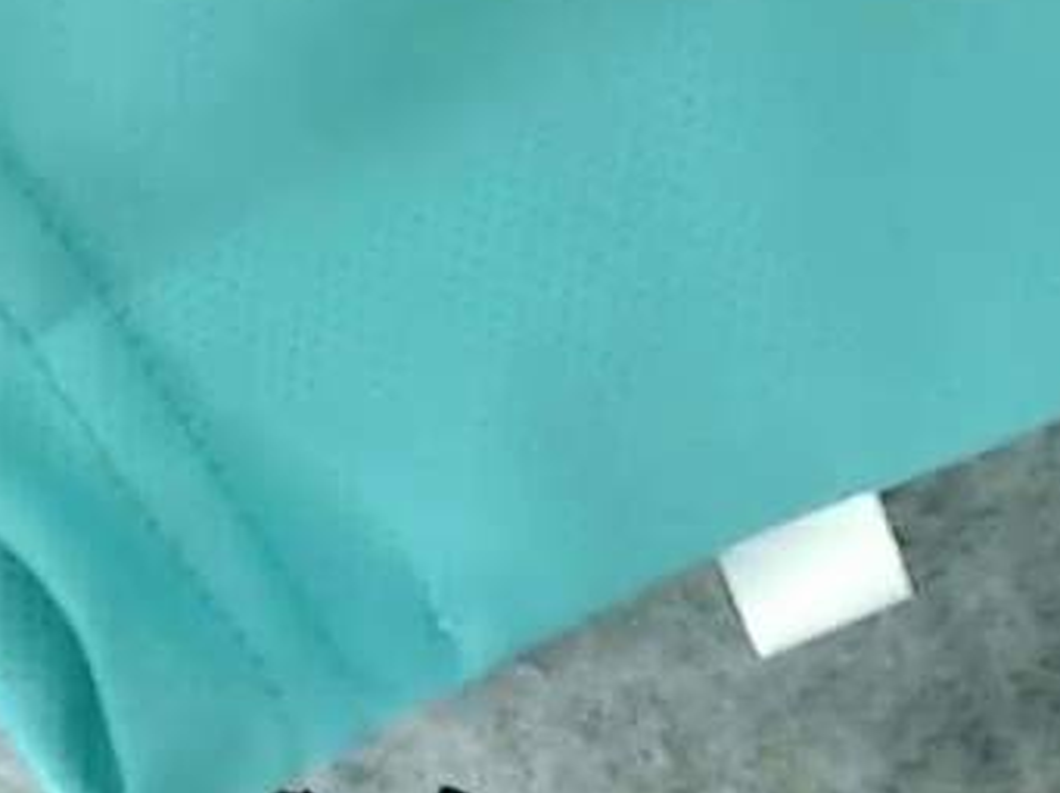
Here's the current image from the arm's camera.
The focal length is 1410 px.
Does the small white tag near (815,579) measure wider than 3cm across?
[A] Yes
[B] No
B
